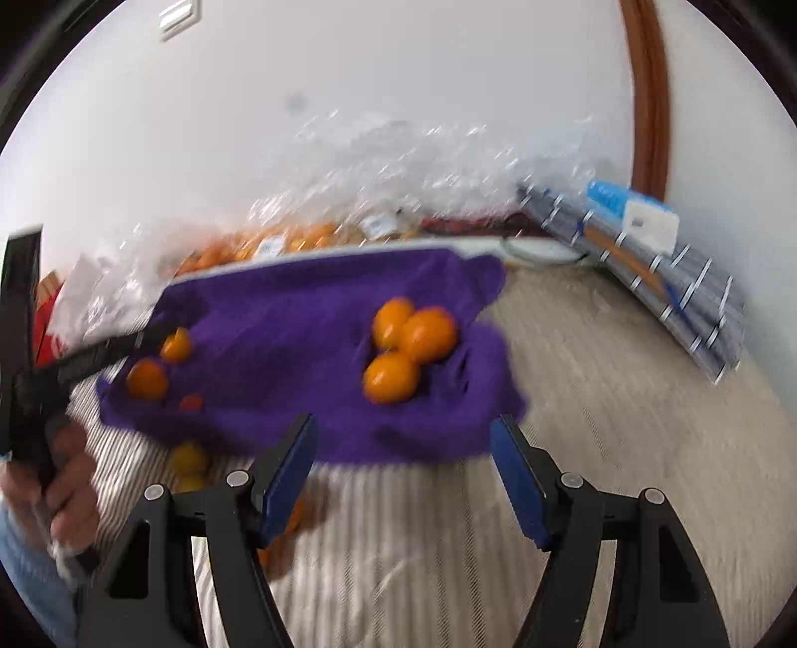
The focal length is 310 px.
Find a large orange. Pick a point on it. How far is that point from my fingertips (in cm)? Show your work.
Where the fingertips would meet: at (406, 423), depth ≈ 12.9 cm
Large orange: at (430, 331), depth ≈ 19.3 cm
Ahead = object depth - fingertip depth = 19.3 - 12.9 = 6.4 cm
Right of the fingertips ≈ 1.5 cm
Down from the fingertips ≈ -4.1 cm
Straight-line distance = sqrt(ahead^2 + right^2 + down^2) = sqrt(6.4^2 + 1.5^2 + (-4.1)^2) = 7.7 cm
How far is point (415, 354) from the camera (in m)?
0.20
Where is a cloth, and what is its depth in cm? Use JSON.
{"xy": [280, 338], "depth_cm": 26.0}
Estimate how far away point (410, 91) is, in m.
0.34
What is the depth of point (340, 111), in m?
0.35
